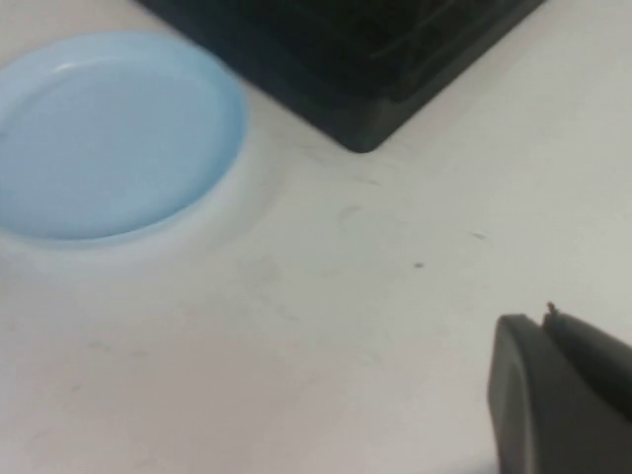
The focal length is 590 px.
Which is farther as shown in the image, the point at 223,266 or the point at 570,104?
the point at 570,104

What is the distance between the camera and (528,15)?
21.38 inches

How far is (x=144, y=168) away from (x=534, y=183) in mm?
270

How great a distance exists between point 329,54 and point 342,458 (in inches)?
10.83

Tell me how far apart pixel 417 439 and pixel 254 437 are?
3.24 inches

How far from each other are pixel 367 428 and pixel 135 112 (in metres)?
0.279

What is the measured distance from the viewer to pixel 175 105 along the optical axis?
44.5cm

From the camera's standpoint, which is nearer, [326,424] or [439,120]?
[326,424]

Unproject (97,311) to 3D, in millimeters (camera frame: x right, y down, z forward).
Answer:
(-119, 38, 339)

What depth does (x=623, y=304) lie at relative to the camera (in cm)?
36.5

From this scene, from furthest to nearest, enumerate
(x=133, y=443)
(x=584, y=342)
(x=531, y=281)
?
(x=531, y=281) → (x=133, y=443) → (x=584, y=342)

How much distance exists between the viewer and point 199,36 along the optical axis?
479mm

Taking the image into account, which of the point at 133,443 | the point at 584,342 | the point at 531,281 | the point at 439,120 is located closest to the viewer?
the point at 584,342

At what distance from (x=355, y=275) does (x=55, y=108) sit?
0.252 metres

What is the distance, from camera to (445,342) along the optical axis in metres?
0.341

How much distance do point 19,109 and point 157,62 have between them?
10.7 cm

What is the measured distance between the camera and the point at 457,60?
46.0 cm

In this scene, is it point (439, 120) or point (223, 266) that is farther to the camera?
point (439, 120)

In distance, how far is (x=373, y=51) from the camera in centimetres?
43.0

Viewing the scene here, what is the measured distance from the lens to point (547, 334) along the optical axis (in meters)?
0.104

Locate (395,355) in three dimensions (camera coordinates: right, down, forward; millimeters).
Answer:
(49, 62, 333)

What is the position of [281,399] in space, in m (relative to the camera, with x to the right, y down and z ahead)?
(-0.014, 0.082, 0.313)

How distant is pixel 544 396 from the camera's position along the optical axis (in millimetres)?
84
